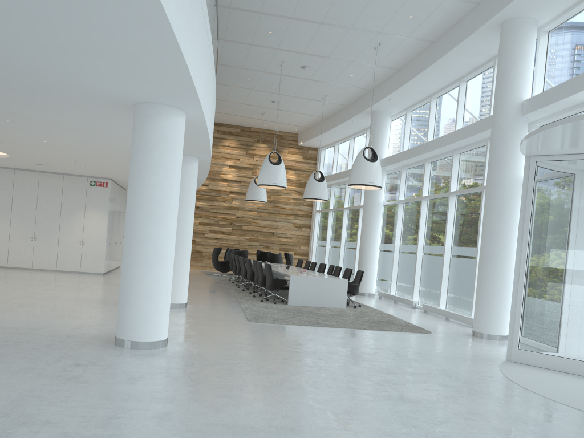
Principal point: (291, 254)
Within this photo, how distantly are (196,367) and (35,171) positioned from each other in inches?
499

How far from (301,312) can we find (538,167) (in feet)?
18.3

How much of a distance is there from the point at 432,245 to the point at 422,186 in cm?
180

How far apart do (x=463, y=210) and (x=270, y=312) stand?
222 inches

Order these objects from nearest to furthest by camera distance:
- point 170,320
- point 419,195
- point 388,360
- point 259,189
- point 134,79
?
point 134,79 → point 388,360 → point 170,320 → point 419,195 → point 259,189

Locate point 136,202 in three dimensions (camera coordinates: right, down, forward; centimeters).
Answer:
(-195, -65, 635)

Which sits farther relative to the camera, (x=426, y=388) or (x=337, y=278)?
(x=337, y=278)

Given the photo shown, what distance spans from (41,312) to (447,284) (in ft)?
31.0

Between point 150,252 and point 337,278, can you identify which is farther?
point 337,278

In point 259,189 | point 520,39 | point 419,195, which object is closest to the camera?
point 520,39

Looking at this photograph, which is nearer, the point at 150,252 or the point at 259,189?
the point at 150,252

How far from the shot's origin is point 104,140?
9.33 m

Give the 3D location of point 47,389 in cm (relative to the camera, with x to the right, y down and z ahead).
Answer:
(-220, 121, 454)

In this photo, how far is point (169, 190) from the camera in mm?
6456

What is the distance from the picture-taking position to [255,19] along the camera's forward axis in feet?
39.0

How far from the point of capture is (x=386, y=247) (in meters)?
17.2

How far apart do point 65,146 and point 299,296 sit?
6146 millimetres

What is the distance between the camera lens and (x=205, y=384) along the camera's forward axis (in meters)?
5.12

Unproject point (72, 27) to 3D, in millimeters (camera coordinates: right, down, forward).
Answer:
(-1800, -1858, 4151)

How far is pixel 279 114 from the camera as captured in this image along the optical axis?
2045cm

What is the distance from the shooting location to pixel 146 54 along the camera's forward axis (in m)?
4.63

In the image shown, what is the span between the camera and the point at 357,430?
164 inches

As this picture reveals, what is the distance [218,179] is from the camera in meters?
23.0
